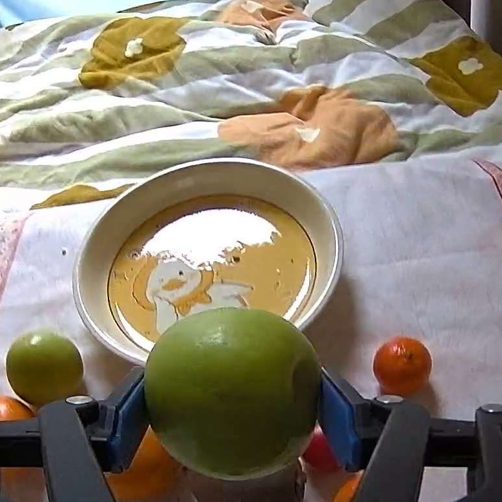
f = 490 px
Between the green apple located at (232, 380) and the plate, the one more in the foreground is the green apple.
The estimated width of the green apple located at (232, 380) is forty-four millimetres.
